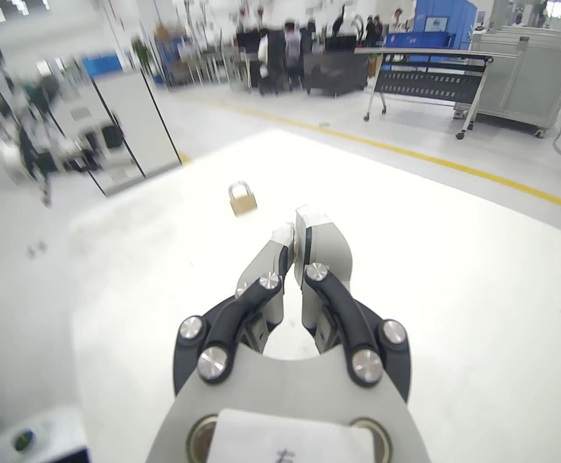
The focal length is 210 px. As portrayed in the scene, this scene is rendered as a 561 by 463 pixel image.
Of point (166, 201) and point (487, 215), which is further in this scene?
point (166, 201)

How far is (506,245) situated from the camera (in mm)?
267

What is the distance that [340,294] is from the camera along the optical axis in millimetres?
76

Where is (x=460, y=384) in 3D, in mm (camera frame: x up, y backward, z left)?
(-147, -170, -159)

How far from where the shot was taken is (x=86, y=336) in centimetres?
23.8

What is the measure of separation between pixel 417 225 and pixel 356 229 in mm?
92

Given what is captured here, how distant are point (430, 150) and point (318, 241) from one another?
2273mm

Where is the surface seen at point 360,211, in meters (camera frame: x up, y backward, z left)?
(0.013, -0.344, -0.129)

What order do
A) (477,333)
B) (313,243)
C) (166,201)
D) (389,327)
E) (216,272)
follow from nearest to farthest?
(389,327) < (313,243) < (477,333) < (216,272) < (166,201)

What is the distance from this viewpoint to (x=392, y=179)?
403 mm

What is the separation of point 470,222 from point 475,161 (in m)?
1.927

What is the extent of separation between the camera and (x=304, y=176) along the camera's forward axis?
0.441m

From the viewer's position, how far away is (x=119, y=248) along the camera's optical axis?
343 mm

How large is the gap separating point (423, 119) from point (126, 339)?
3.094 m

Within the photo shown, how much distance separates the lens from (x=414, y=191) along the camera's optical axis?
368 mm

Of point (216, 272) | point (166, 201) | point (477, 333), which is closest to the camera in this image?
point (477, 333)

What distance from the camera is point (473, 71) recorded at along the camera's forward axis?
66.78 inches

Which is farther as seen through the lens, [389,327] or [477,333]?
[477,333]

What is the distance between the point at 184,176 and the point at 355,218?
0.396 metres

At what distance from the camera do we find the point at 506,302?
0.215 meters

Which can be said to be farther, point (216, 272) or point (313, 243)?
point (216, 272)

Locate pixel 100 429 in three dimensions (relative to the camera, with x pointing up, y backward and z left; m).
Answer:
(-0.201, -0.170, 0.174)

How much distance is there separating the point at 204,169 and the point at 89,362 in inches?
16.34
